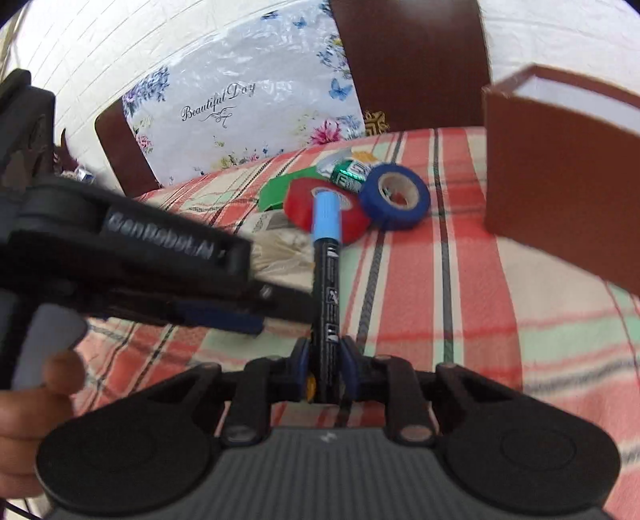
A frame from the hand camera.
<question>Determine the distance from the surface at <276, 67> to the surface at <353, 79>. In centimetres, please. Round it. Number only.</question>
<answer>12</answer>
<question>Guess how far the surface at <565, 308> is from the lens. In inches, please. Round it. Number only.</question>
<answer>5</answer>
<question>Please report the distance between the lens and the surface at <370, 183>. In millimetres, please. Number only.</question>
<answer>211</answer>
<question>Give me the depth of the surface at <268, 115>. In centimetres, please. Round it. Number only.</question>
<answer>41</answer>
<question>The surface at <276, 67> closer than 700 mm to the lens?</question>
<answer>Yep</answer>
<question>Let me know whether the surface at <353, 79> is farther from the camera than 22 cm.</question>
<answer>Yep</answer>
